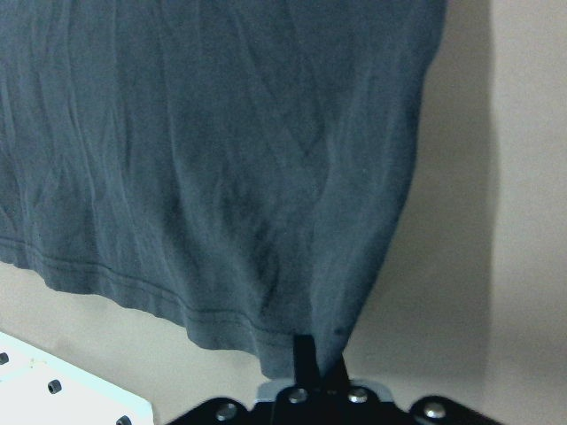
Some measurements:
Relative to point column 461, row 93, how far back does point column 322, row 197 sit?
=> Point column 322, row 197 sits 3.0 centimeters further back.
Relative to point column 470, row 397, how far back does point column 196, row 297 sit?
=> Point column 196, row 297 sits 4.4 centimeters further back.
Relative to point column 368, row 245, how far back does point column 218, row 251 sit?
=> Point column 218, row 251 sits 4.3 centimeters further back.
